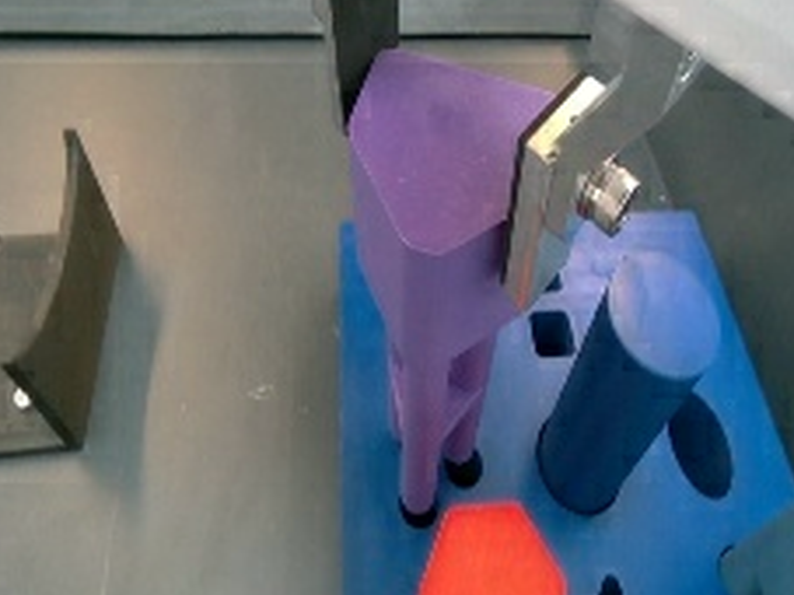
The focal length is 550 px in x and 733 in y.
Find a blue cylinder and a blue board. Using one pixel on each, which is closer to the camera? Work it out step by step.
Blue cylinder: at (652, 334), depth ≈ 18.7 cm
Blue board: at (666, 540), depth ≈ 25.7 cm
Depths: 18.7 < 25.7
Answer: blue cylinder
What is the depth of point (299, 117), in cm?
44.3
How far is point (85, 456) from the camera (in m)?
0.308
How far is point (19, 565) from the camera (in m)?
0.281
